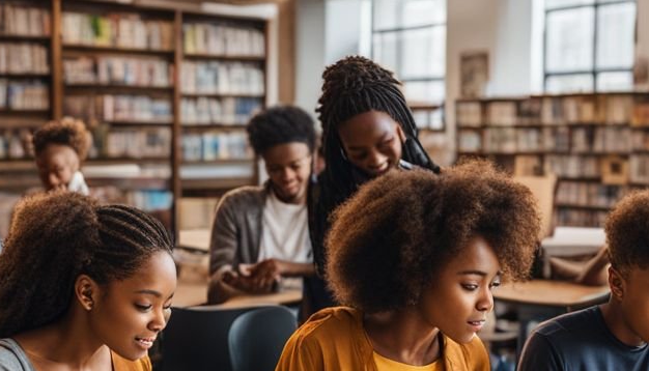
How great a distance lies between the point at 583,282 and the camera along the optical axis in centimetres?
503

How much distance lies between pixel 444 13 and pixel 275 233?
33.5 ft

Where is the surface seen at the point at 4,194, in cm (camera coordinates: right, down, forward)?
(-271, 8, 998)

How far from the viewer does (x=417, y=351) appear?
1998mm

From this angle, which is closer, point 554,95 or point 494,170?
point 494,170

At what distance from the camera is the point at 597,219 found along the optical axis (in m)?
11.8

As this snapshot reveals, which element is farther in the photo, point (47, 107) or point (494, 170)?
point (47, 107)

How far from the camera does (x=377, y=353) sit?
1967 mm

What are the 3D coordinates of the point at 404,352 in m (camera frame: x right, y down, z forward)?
(0.14, 0.28, 1.99)

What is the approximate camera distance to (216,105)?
1193 cm

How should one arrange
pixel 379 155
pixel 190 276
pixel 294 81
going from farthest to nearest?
1. pixel 294 81
2. pixel 190 276
3. pixel 379 155

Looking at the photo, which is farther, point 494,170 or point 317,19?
point 317,19

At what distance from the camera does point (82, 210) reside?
178 cm

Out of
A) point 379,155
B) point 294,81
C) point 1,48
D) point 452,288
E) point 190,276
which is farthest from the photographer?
point 294,81

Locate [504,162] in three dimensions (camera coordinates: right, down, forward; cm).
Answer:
(193, -25, 1257)

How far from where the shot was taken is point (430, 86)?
14253mm

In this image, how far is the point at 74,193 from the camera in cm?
188

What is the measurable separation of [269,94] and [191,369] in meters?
8.51

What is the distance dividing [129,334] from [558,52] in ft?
38.9

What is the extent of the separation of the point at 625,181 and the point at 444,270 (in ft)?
32.8

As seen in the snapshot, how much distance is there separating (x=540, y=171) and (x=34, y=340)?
427 inches

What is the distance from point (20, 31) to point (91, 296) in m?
9.11

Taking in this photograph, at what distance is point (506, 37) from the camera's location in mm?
12999
